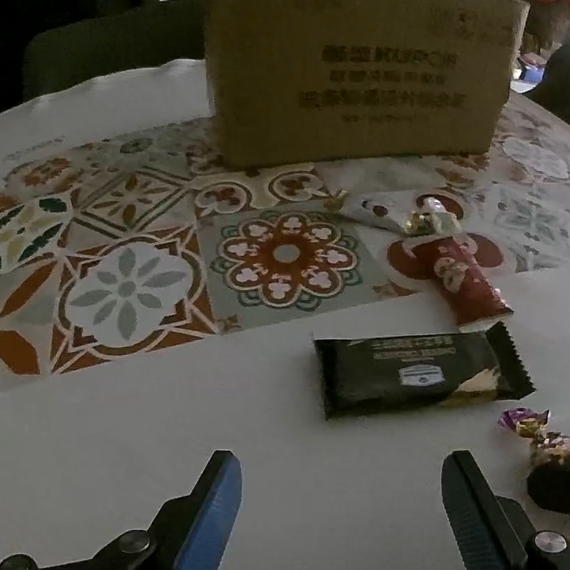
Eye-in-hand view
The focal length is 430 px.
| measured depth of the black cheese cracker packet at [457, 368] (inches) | 7.0 |
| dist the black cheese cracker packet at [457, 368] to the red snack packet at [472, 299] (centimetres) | 4.1 |
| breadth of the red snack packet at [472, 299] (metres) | 0.023 |
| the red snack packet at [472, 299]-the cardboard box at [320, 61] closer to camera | red snack packet |
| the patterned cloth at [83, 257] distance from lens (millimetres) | 224 |
